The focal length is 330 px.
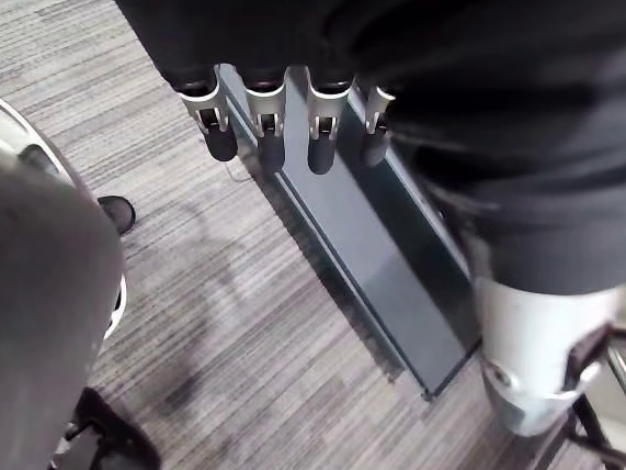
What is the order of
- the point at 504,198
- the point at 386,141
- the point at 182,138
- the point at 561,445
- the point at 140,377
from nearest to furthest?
the point at 504,198 → the point at 386,141 → the point at 140,377 → the point at 182,138 → the point at 561,445

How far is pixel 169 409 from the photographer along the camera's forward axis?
0.547 metres

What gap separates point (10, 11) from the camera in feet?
1.727

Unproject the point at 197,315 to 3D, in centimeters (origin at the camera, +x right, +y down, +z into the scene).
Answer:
(-20.0, 14.0, 57.9)

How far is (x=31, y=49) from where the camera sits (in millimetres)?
531

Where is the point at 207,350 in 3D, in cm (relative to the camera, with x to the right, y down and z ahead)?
(-18.3, 20.2, 57.8)

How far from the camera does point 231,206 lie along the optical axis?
0.620 m

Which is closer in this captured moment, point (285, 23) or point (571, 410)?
point (285, 23)

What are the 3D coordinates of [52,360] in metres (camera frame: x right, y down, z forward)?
(-0.106, 0.051, 0.134)

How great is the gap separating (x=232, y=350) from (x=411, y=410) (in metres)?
0.399

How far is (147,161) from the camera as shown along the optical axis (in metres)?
0.575

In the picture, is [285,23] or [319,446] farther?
[319,446]

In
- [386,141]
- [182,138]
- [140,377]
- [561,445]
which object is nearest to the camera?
[386,141]

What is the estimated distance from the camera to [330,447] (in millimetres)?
626

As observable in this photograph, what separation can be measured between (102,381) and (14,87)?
0.475 metres

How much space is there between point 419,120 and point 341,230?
1.548 ft

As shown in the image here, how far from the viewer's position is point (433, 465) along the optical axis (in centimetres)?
69.7

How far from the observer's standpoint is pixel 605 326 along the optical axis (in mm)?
76

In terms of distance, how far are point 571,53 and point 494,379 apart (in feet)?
0.273

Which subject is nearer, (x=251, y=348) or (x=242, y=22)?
(x=242, y=22)

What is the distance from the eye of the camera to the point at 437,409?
721mm

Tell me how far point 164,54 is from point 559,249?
9.8 cm
